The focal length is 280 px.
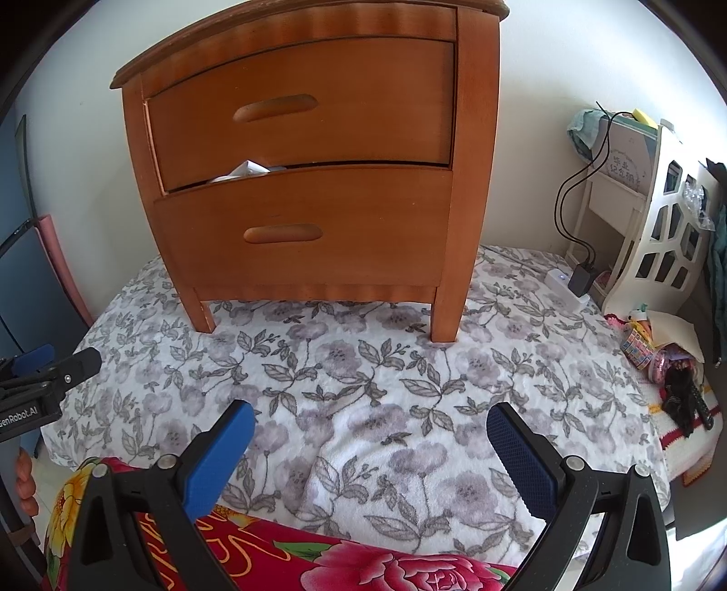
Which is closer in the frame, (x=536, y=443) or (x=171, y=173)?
(x=536, y=443)

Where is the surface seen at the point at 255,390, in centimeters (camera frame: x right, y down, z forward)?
(-16.6, 10.3, 37.8)

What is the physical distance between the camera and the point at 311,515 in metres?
0.254

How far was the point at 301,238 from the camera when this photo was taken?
31.8 cm

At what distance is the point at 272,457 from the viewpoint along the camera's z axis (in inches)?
12.08

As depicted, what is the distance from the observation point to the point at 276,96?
21.9 centimetres

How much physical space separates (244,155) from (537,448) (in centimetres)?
36.9

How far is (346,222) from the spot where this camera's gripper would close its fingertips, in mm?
227

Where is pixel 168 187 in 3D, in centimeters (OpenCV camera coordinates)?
(-28.4, -18.8, 28.7)

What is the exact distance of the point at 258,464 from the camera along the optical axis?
0.975 feet

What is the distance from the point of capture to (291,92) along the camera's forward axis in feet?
0.709

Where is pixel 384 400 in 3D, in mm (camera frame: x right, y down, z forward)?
(21, 109, 368)

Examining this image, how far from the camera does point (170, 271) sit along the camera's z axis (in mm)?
374

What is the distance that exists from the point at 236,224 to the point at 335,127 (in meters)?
0.166

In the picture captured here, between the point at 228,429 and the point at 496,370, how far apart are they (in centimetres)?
39.6

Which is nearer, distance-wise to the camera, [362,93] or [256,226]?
[362,93]

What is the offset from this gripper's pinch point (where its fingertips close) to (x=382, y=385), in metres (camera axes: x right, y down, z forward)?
(0.018, 0.055, 0.258)

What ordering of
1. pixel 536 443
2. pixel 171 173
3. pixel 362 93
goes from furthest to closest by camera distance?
pixel 171 173 > pixel 362 93 > pixel 536 443

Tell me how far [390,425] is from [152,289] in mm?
695

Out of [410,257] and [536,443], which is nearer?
[536,443]

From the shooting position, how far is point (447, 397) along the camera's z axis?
1.208ft

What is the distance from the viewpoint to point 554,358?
403mm

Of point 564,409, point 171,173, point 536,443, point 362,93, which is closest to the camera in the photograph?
point 536,443

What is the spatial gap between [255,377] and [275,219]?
0.779 ft

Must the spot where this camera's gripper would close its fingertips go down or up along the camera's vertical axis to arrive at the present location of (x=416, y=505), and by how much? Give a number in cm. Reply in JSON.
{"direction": "down", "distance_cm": 17.2}

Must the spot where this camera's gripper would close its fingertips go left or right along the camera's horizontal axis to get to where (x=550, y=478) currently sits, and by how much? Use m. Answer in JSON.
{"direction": "right", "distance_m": 0.053}

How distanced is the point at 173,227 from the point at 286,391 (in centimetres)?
28.8
